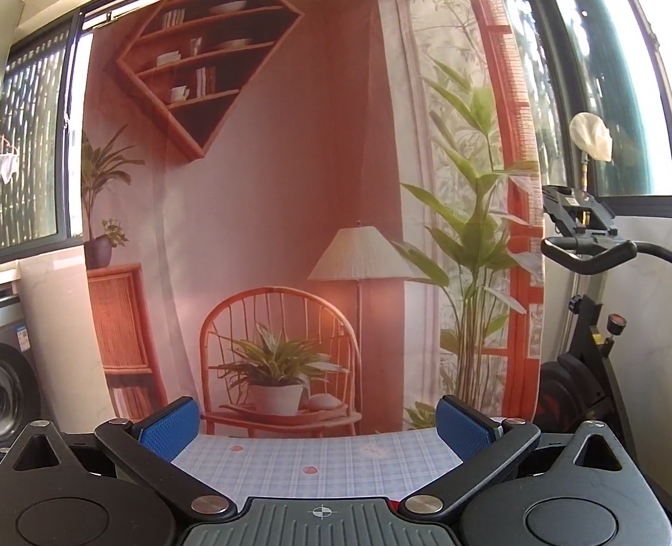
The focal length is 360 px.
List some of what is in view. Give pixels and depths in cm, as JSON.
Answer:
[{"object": "tablecloth", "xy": [315, 459], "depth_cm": 68.0}]

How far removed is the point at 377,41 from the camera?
79.2cm

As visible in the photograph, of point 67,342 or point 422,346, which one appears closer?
point 422,346

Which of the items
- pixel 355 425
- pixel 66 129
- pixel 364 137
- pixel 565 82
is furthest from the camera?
pixel 66 129

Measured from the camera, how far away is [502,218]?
862mm

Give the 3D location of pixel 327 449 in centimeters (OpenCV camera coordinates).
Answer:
(-1.5, 38.0, 71.9)

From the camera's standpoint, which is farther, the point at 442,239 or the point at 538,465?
the point at 442,239

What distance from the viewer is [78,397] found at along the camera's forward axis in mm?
1277

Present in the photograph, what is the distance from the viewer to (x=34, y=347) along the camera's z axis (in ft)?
4.075

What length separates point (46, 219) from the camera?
1332 mm

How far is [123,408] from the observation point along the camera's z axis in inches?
36.63

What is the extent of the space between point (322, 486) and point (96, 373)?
118.8 centimetres

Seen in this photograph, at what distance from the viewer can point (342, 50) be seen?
798 mm

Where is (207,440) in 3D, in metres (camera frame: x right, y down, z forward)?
(-0.306, 0.393, 0.761)

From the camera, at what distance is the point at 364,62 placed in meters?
0.802

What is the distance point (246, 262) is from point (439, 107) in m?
0.621

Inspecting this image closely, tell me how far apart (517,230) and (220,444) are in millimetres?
906

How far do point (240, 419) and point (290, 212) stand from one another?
583 mm
